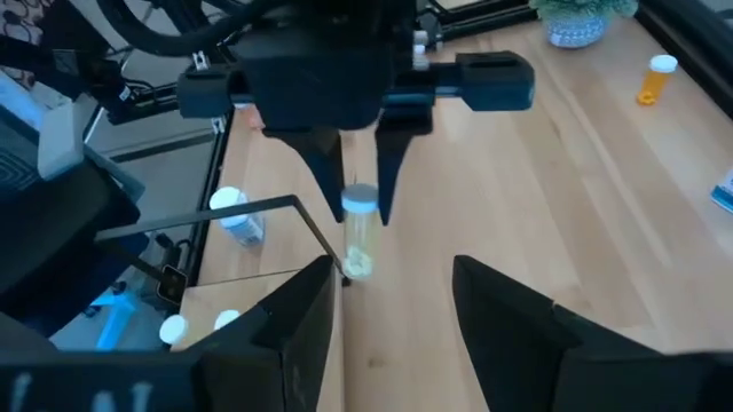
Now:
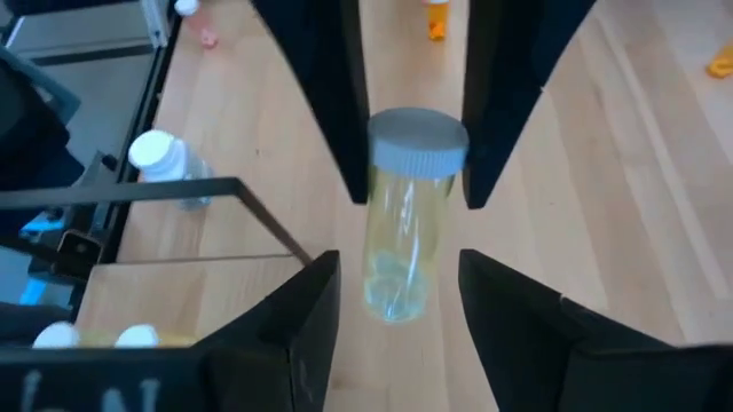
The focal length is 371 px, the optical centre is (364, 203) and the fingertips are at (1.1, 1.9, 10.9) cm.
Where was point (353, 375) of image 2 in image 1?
[385, 355]
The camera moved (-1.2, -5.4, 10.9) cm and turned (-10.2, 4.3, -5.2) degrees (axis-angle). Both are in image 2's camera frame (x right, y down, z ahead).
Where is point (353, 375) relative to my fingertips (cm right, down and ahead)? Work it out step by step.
Match in image 1: (385, 355)
Lens distortion: small
With the camera's turn undone = (385, 355) rotated by (10.2, -4.3, 5.2) degrees = (347, 282)
Shift in y = 282 - 375 = -93 px
Pixels from centre = 282 - 203 = 79 px
Depth = (focal length · move down - pixels from centre · move ahead) / shift = (371 · (-5.4) - 79 · 10.9) / (-93) = (-2003.4 - 861.1) / (-93) = -2864.5 / (-93) = 30.8 cm
Right of the camera ≈ -0.9 cm
Down from the camera ≈ 14.5 cm
Offset = (right, down, depth) - fingertips = (-0.9, 14.5, 30.8) - (1.1, 1.9, 10.9) = (-2.0, 12.6, 19.9) cm
Is that point where the fingertips would close? no
